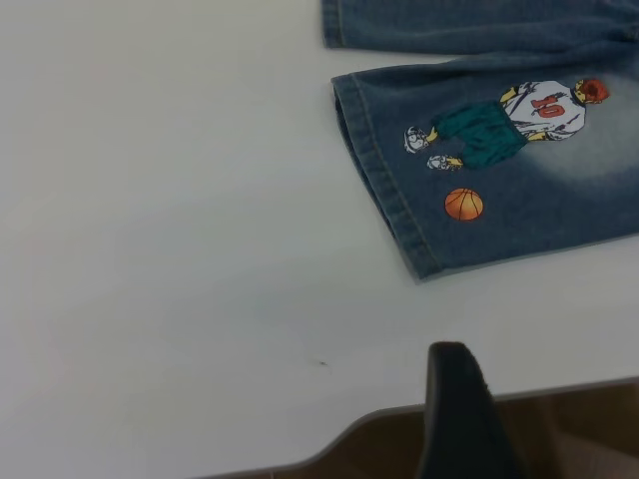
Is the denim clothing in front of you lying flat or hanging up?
It is lying flat.
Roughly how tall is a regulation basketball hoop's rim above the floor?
The rim is about 3.05 meters, or 10 feet, above the floor.
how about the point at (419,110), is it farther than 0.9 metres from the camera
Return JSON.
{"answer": false}
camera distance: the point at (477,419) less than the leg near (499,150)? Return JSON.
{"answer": true}
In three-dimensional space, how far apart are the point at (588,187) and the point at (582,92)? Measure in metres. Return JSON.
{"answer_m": 0.069}
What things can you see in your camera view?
denim pants with a basketball player design, a white surface, a dark gripper part
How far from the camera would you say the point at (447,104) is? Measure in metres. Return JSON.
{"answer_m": 0.405}
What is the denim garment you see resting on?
a white surface
